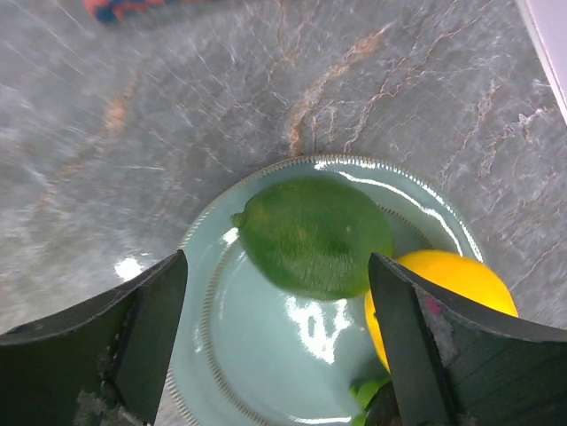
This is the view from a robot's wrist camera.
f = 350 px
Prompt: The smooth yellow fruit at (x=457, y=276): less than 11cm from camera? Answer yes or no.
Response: no

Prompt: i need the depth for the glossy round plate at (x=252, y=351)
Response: Its depth is about 23.1cm.

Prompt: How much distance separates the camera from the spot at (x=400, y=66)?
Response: About 22.8cm from the camera.

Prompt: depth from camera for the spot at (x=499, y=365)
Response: Close to 6.1cm.

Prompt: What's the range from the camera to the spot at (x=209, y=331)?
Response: That's 22.3cm.

